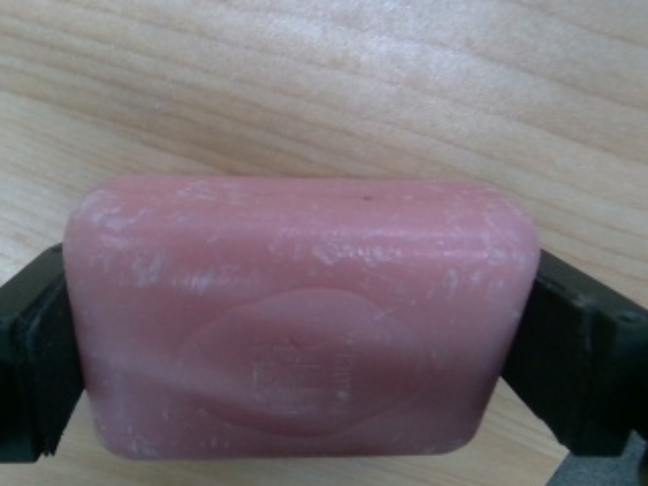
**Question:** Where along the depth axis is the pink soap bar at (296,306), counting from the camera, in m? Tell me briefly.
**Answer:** The estimated depth of the pink soap bar at (296,306) from the camera is 0.066 m.

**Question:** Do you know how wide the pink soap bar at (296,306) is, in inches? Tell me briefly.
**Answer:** To fit around the pink soap bar at (296,306), the fingers should spread 1.9 in.

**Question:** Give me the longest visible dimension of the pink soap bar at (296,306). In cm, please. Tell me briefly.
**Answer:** From one end to the other, the pink soap bar at (296,306) is roughly 7.2 cm.

